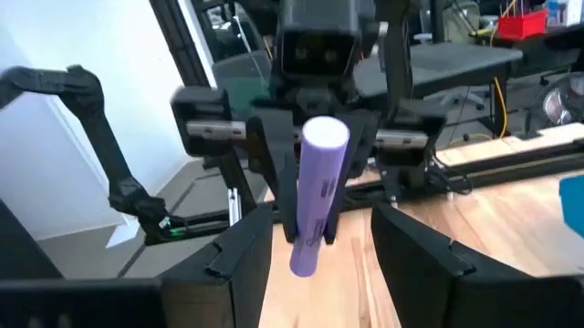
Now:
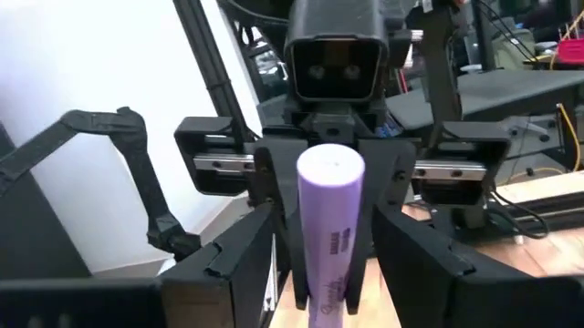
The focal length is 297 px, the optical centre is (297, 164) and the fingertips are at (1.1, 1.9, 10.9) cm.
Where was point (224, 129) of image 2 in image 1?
[216, 100]
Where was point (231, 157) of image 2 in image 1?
[219, 123]
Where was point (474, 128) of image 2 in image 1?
[422, 105]
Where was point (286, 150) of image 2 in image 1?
[275, 119]
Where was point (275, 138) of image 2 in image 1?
[264, 108]
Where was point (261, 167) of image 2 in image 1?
[252, 133]
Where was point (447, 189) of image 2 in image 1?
[398, 154]
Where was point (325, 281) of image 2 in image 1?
[313, 218]
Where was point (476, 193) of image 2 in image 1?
[420, 157]
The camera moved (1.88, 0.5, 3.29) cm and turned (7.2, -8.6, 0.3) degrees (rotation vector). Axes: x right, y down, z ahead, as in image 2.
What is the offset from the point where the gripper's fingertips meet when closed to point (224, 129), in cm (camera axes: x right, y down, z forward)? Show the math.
Same point in image 1: (216, 100)
Lens distortion: small
With the camera's turn undone = (216, 100) rotated by (-7.2, 8.6, -0.3) degrees = (263, 140)
Disparity in x = 263 − 224 = 39 px
Pixels from centre = 263 − 297 = -34 px
Depth = (focal length × move right − pixels from centre × move ahead) / disparity = (297 × 1.88 − (-34) × 3.29) / 39 = (558.36 − (-111.86)) / 39 = 670.22 / 39 = 17.2 cm
Right of the camera = (x − centre x) × depth / focal length = (224 − 297) × 17.2 / 297 = -4.2 cm
Down from the camera = (y − centre y) × depth / focal length = (129 − 164) × 17.2 / 297 = -2.0 cm
Offset = (right, down, depth) − fingertips = (-4.2, -2.0, 17.2) − (1.1, 1.9, 10.9) = (-5.3, -3.9, 6.3) cm
Between the fingers? no
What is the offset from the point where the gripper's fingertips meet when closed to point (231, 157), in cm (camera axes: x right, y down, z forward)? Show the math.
Same point in image 1: (219, 123)
Lens distortion: small
With the camera's turn undone = (219, 123) rotated by (-7.2, 8.6, -0.3) degrees = (266, 162)
Disparity in x = 266 − 231 = 35 px
Pixels from centre = 266 − 297 = -31 px
Depth = (focal length × move right − pixels from centre × move ahead) / disparity = (297 × 1.88 − (-31) × 3.29) / 35 = (558.36 − (-101.99)) / 35 = 660.35 / 35 = 18.9 cm
Right of the camera = (x − centre x) × depth / focal length = (231 − 297) × 18.9 / 297 = -4.2 cm
Down from the camera = (y − centre y) × depth / focal length = (157 − 164) × 18.9 / 297 = -0.4 cm
Offset = (right, down, depth) − fingertips = (-4.2, -0.4, 18.9) − (1.1, 1.9, 10.9) = (-5.3, -2.3, 8.0) cm
Between the fingers? no
